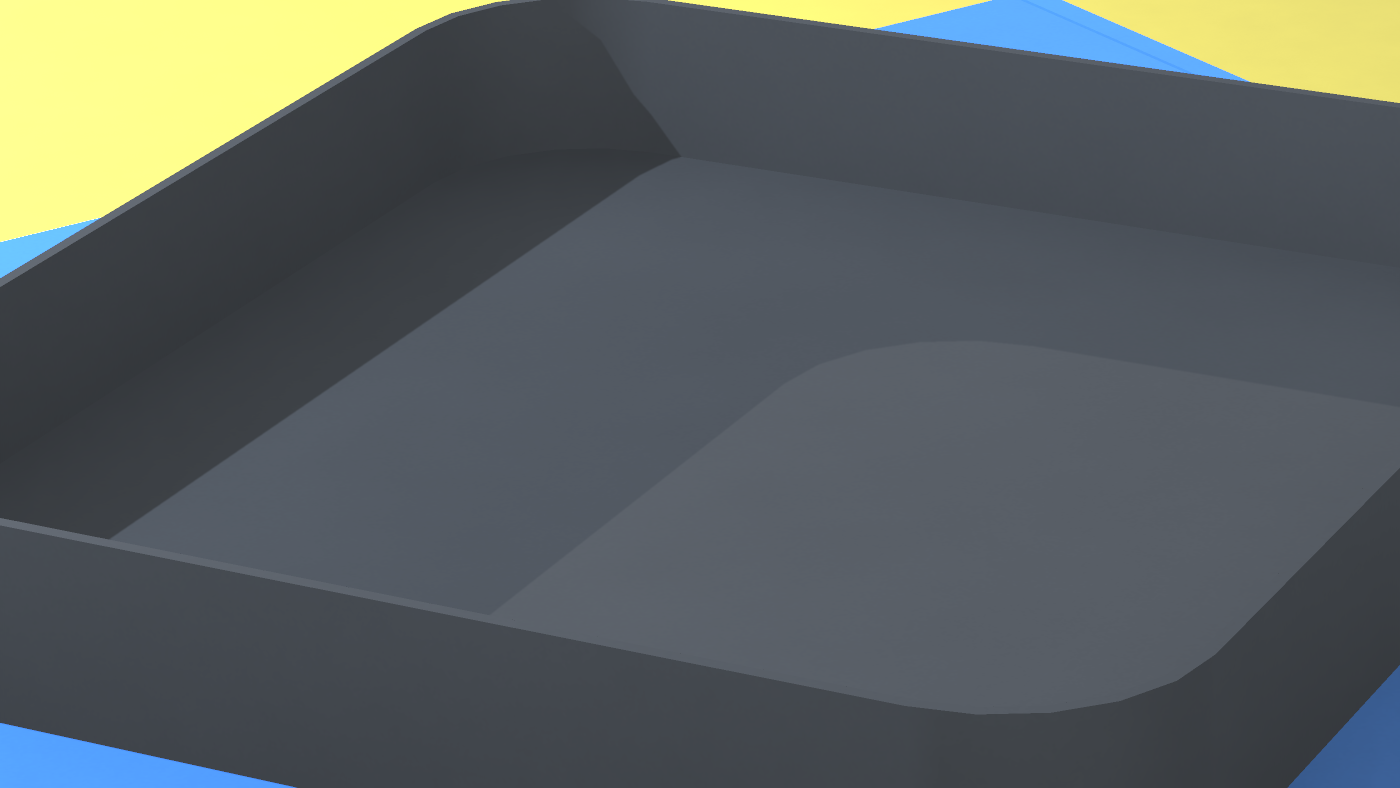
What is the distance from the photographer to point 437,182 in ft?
3.115

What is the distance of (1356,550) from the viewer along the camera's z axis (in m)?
0.747

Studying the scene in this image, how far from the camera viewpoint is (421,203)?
940 mm

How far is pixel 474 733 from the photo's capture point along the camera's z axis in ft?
2.392

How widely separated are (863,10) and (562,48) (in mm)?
1918

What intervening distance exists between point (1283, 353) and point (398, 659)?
19.4 cm

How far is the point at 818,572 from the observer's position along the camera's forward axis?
79.8 cm

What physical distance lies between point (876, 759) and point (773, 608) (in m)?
0.089

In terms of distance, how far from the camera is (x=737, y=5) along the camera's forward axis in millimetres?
2878

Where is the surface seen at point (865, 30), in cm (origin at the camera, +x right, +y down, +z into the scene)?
(2.8, -6.1, 93.2)

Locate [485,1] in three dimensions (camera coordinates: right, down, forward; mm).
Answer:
(-112, -204, 2897)

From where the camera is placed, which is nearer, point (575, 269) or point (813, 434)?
point (813, 434)

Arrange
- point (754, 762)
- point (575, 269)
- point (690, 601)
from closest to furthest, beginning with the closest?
point (754, 762)
point (690, 601)
point (575, 269)

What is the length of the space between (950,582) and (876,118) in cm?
16.0

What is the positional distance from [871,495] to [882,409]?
0.106ft

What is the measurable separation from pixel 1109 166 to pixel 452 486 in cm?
14.6

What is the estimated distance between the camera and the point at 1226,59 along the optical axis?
2778 mm

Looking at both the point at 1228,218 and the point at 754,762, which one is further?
the point at 1228,218

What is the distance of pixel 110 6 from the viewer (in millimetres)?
2909

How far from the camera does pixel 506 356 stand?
2.876 ft

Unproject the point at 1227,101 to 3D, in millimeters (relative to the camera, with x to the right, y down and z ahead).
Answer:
(86, -47, 903)

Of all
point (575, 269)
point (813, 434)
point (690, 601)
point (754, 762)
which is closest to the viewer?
point (754, 762)

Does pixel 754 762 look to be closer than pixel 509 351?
Yes
